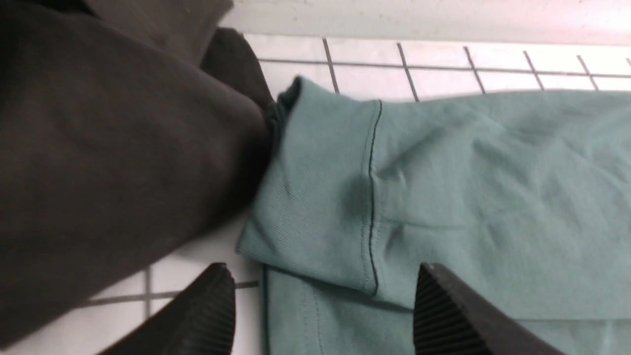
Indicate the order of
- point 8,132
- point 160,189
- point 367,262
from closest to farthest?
point 8,132, point 160,189, point 367,262

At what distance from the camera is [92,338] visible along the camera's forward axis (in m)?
0.146

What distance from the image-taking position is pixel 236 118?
16.6 centimetres

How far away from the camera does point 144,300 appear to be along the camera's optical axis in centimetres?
15.6

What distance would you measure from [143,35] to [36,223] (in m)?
0.068

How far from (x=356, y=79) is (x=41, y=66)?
15.6 centimetres

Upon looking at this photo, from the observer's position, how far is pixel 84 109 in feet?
0.420

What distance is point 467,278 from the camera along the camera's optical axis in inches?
7.43

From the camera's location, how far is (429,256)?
19.2 centimetres

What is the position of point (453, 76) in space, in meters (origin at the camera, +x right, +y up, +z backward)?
(0.081, 0.064, -0.266)

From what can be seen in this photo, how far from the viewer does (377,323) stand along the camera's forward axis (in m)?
0.173

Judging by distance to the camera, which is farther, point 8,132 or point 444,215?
point 444,215

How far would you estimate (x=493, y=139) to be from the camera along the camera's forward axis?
0.796 feet

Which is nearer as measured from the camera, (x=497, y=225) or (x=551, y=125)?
(x=497, y=225)

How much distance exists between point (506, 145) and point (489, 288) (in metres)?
0.090

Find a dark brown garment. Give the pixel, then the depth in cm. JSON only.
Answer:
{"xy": [122, 138], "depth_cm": 13.6}

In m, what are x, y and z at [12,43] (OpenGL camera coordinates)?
(-0.085, 0.039, -0.123)

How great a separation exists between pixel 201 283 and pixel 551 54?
301mm
